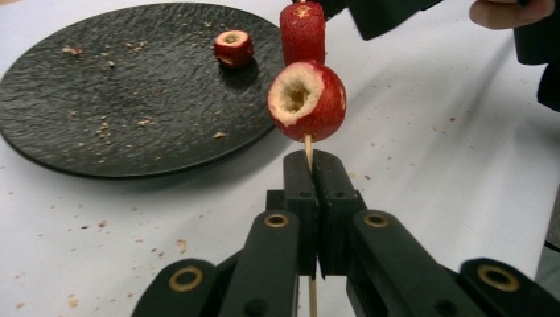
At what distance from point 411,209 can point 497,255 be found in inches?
1.87

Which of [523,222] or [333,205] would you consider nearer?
[333,205]

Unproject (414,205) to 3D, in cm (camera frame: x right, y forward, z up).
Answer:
(8.0, 17.0, -2.8)

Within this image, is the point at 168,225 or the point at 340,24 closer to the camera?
the point at 168,225

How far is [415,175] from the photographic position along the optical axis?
0.606 feet

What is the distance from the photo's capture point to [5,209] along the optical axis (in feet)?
0.516

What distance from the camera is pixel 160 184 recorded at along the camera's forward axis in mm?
172

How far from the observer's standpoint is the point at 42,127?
0.172 meters

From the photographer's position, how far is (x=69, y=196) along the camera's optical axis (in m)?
0.164

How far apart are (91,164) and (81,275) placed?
0.183ft

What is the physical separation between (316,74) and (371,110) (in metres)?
0.143

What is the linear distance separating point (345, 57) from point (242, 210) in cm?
18.5

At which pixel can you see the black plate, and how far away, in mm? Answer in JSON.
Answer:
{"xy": [99, 112], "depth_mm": 191}

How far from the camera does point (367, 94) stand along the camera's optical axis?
9.30 inches

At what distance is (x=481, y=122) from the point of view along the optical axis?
22.0 centimetres

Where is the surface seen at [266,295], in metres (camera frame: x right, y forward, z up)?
(-0.002, 0.049, -0.024)

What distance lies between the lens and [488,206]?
0.562ft

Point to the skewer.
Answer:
[307, 145]

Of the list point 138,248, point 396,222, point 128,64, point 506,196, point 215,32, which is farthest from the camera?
point 215,32
